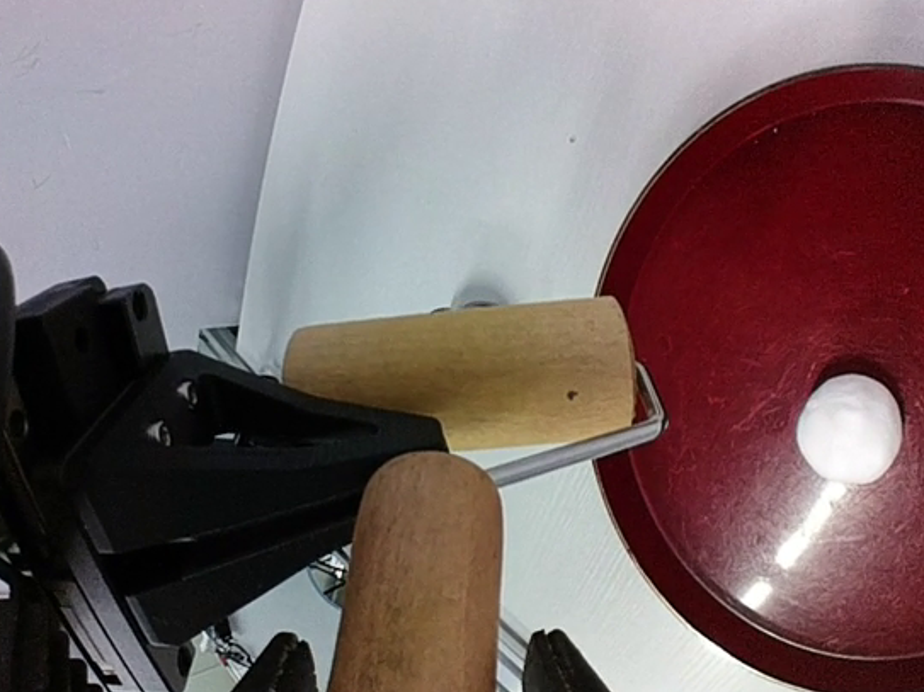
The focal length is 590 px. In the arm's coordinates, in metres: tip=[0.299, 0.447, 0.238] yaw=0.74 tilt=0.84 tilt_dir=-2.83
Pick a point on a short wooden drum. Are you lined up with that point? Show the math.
Short wooden drum: at (463, 378)
Spot straight below the gripper: (438, 653)
Error right in the picture: about -0.040 m, after correcting for the viewing angle (in raw pixels, the point is right of the landing spot)
Error up in the picture: about 0.038 m
Picture right, in the arm's axes = (cos(yaw), sin(yaw)) = (cos(0.74), sin(0.74)) = (0.738, 0.674)
Picture up, in the arm's axes = (-sin(yaw), cos(yaw)) = (-0.674, 0.738)
Move = error right * picture right + error up * picture up = -0.040 * (0.738, 0.674) + 0.038 * (-0.674, 0.738) = (-0.055, 0.001) m
Target = tip + move = (0.299, 0.447) + (-0.055, 0.001) = (0.244, 0.448) m
Distance to move = sqrt((-0.055)^2 + 0.001^2) = 0.055 m
Lined up (within 0.02 m)? 0.055 >= 0.02, so no
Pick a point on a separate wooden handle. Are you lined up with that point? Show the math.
Separate wooden handle: at (412, 616)
Spot straight below the gripper: (438, 653)
Error right in the picture: about 0.003 m
Error up in the picture: about 0.014 m
Picture right, in the arm's axes = (cos(yaw), sin(yaw)) = (cos(0.74), sin(0.74)) = (0.738, 0.674)
Picture up, in the arm's axes = (-sin(yaw), cos(yaw)) = (-0.674, 0.738)
Move = error right * picture right + error up * picture up = 0.003 * (0.738, 0.674) + 0.014 * (-0.674, 0.738) = (-0.007, 0.012) m
Target = tip + move = (0.299, 0.447) + (-0.007, 0.012) = (0.292, 0.459) m
Distance to move = sqrt((-0.007)^2 + 0.012^2) = 0.014 m
Lined up (within 0.02 m)? 0.014 < 0.02, so yes
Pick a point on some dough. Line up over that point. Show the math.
Dough: at (849, 429)
Spot straight below the gripper: (438, 653)
Error right in the picture: about 0.046 m
Error up in the picture: about 0.004 m
Picture right, in the arm's axes = (cos(yaw), sin(yaw)) = (cos(0.74), sin(0.74)) = (0.738, 0.674)
Picture up, in the arm's axes = (-sin(yaw), cos(yaw)) = (-0.674, 0.738)
Move = error right * picture right + error up * picture up = 0.046 * (0.738, 0.674) + 0.004 * (-0.674, 0.738) = (0.031, 0.034) m
Target = tip + move = (0.299, 0.447) + (0.031, 0.034) = (0.330, 0.481) m
Distance to move = sqrt(0.031^2 + 0.034^2) = 0.046 m
Lined up to begin with (within 0.02 m)? 0.046 >= 0.02, so no
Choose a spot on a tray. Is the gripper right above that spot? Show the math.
Tray: at (710, 291)
Spot straight below the gripper: (438, 653)
Error right in the picture: about -0.035 m, after correcting for the viewing angle (in raw pixels, the point is right of the landing spot)
Error up in the picture: about 0.058 m
Picture right, in the arm's axes = (cos(yaw), sin(yaw)) = (cos(0.74), sin(0.74)) = (0.738, 0.674)
Picture up, in the arm's axes = (-sin(yaw), cos(yaw)) = (-0.674, 0.738)
Move = error right * picture right + error up * picture up = -0.035 * (0.738, 0.674) + 0.058 * (-0.674, 0.738) = (-0.065, 0.019) m
Target = tip + move = (0.299, 0.447) + (-0.065, 0.019) = (0.234, 0.466) m
Distance to move = sqrt((-0.065)^2 + 0.019^2) = 0.068 m
Lined up (within 0.02 m)? 0.068 >= 0.02, so no
